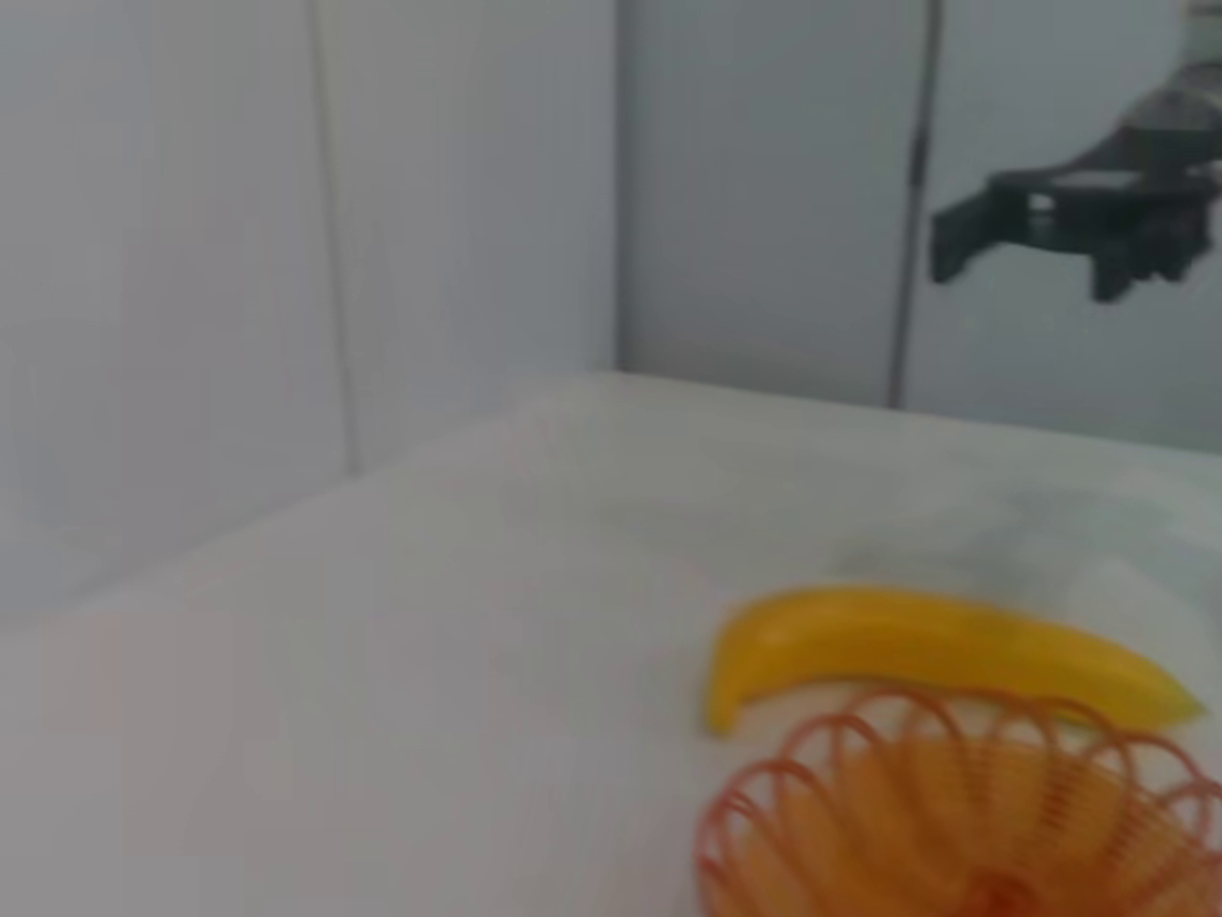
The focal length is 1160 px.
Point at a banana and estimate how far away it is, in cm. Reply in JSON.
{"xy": [936, 648], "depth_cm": 47.5}
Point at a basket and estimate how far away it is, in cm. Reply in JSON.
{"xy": [974, 812], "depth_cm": 36.8}
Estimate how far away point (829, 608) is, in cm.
48.5
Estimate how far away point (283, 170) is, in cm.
63.4
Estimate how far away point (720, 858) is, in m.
0.32
